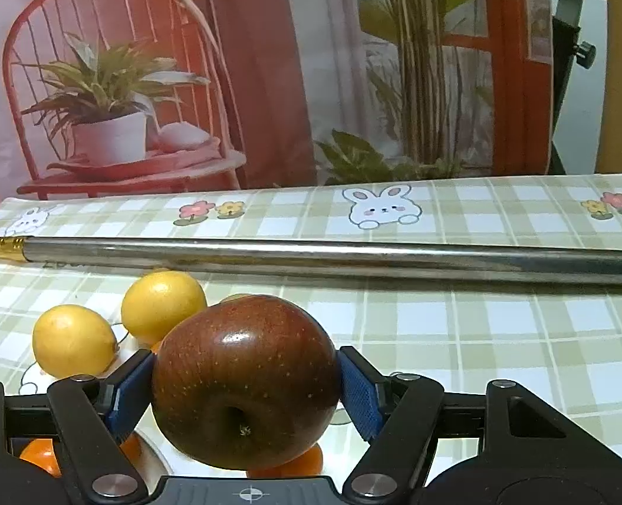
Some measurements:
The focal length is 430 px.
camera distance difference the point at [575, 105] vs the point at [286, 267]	50 cm.
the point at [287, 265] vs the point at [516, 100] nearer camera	The point at [287, 265].
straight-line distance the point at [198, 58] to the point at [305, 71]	17 cm.
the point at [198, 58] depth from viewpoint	62 cm.
